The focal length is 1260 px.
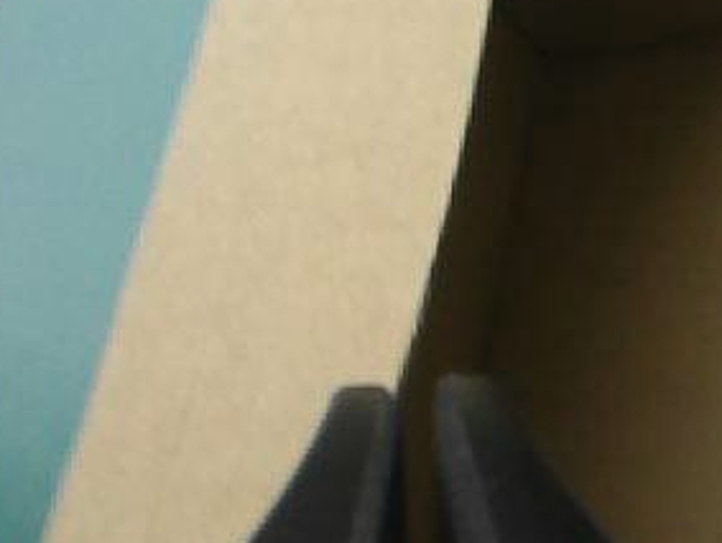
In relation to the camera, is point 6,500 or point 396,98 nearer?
point 396,98

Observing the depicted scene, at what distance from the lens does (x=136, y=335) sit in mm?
206

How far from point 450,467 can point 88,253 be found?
0.492 metres

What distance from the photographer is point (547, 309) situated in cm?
38.9

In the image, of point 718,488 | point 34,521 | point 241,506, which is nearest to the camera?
point 241,506

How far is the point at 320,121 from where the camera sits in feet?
0.642

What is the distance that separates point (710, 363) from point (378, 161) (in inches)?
7.23

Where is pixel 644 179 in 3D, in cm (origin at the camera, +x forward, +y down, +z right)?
(38.1, -2.8, 8.6)

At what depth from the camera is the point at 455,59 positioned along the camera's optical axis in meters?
0.179

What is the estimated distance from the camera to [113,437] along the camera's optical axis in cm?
19.9

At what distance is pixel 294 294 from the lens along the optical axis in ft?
0.602

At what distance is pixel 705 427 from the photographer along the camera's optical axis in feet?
1.086

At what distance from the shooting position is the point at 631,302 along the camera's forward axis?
36.6 centimetres

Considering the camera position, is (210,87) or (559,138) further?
(559,138)

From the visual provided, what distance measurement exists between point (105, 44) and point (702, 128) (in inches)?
13.59

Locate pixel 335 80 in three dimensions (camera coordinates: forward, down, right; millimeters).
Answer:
(197, -30, -4)

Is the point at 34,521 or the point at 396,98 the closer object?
the point at 396,98

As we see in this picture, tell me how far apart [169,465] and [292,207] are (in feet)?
0.136

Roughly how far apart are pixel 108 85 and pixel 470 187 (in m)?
0.282

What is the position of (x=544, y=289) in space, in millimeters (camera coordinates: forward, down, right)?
(394, 5, 57)

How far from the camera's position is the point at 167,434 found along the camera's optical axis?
0.190 m

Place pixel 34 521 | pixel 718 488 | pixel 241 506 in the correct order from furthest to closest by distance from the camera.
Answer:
1. pixel 34 521
2. pixel 718 488
3. pixel 241 506
